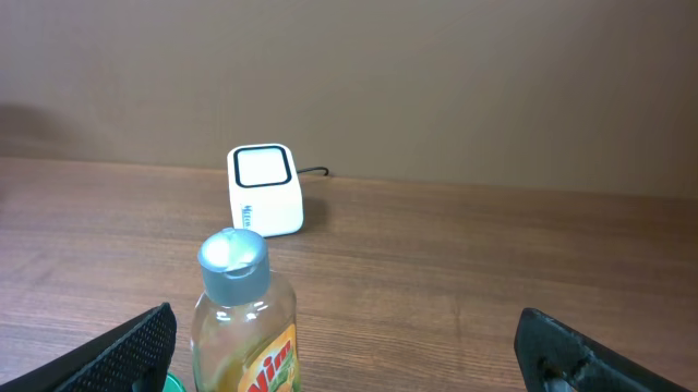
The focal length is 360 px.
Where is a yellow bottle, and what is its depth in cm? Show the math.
Position in the image: (243, 326)
Endpoints: (196, 314), (295, 308)
Size in pixels = sqrt((295 - 196)**2 + (314 - 308)**2) = 99 px
Actual size ~ 4.8 cm
Distance = focal length * actual size / size in pixels = 360 * 4.8 / 99 = 17.5 cm
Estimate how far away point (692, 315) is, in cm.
34.6
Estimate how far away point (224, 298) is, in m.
0.157
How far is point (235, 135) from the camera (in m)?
0.629
